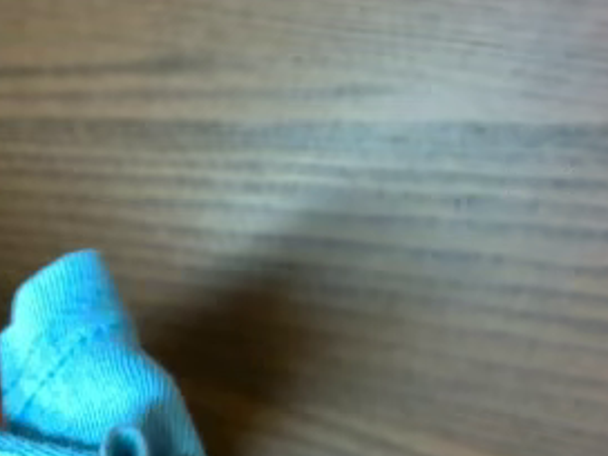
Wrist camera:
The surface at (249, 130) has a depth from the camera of 27.6 cm.
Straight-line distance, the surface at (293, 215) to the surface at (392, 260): 3.8 cm.
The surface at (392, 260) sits 27.1 cm from the camera.
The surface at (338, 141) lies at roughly 27.3 cm from the camera.
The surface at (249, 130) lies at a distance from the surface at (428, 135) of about 6.3 cm.
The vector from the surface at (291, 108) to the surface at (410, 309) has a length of 8.4 cm.
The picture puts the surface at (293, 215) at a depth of 27.4 cm.
